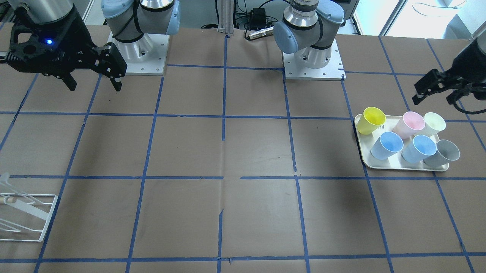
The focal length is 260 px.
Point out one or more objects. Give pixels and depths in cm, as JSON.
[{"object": "white wire cup rack", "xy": [43, 204], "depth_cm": 77.9}]
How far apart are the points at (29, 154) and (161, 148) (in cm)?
42.0
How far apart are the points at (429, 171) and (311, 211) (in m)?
0.442
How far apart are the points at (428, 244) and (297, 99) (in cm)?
62.6
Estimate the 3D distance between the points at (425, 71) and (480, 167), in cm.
44.8
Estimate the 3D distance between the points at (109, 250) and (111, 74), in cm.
50.4
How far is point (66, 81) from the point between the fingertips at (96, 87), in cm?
5.1
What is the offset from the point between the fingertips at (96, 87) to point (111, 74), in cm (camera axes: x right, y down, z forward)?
5.4, -1.4, -4.6
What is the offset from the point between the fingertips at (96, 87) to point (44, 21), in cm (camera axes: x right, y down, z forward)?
1.8, -6.1, -16.5
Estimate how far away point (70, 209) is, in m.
0.779
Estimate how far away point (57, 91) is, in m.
0.991
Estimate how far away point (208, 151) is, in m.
0.899
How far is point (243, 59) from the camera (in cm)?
111.8
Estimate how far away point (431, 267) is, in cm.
74.7
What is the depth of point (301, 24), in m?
0.860
